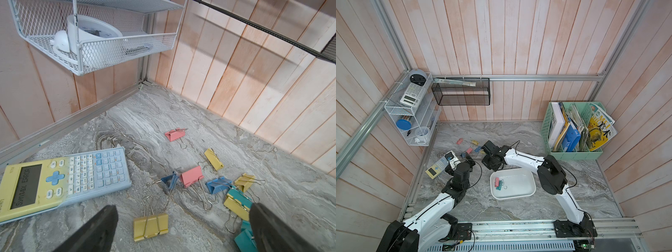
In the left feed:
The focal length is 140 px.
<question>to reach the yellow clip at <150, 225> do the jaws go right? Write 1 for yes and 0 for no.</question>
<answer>0</answer>
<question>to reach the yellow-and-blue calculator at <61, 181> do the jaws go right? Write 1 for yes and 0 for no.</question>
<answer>0</answer>
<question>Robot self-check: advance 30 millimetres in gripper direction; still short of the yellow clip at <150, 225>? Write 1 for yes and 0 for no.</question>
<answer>1</answer>
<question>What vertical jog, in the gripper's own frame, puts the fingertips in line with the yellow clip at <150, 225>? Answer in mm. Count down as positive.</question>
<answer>124</answer>
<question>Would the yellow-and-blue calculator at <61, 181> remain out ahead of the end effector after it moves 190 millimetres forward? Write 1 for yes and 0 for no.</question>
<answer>0</answer>
